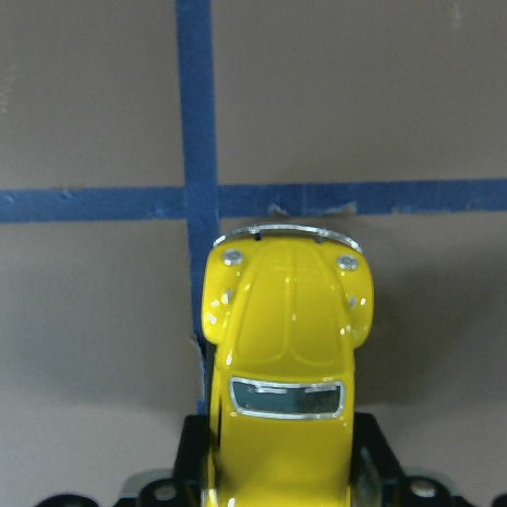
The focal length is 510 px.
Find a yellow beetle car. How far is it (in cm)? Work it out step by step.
Location: (287, 305)
Edge pixels: (213, 373), (353, 373)
Size in the image = 353 - 213 = 140 px
True size: about 3.6 cm
Depth = focal length * true size / size in the image = 510 * 3.6 / 140 = 13.1 cm
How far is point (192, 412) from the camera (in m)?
0.169
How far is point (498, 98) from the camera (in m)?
0.148
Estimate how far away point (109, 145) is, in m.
0.151
